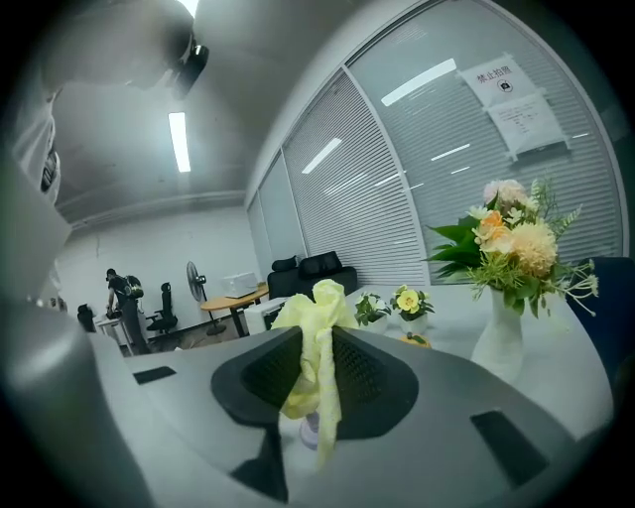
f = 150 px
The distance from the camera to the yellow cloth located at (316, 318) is eleven centimetres.
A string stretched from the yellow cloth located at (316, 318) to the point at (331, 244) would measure one hundred nineteen centimetres.
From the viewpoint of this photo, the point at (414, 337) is twenty-eight centimetres away.
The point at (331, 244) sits one hundred twenty-eight centimetres from the camera.
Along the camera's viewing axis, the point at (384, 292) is eighty-one centimetres out.
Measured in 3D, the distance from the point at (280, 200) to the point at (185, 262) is two hundred fifty-four centimetres.
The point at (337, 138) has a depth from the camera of ninety-seven centimetres.
